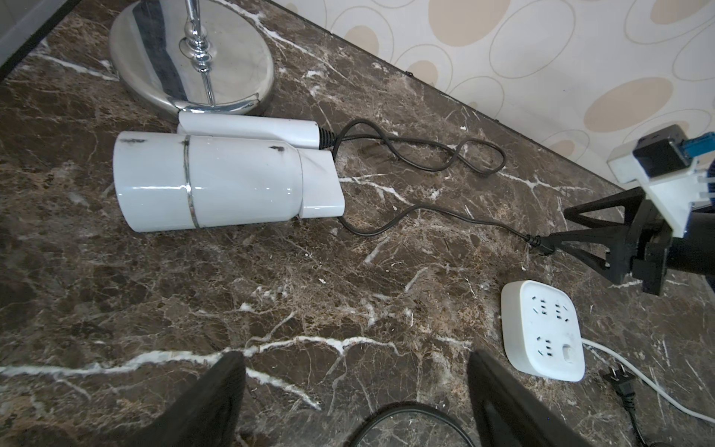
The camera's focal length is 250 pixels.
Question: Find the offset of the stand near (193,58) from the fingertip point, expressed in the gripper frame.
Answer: Left by 15.7 cm, then up by 11.3 cm, then forward by 22.5 cm

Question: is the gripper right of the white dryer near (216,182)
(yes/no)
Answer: Yes

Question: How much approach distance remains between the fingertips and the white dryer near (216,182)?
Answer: 10.6 cm

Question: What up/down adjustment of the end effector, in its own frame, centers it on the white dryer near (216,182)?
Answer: Up by 3.3 cm

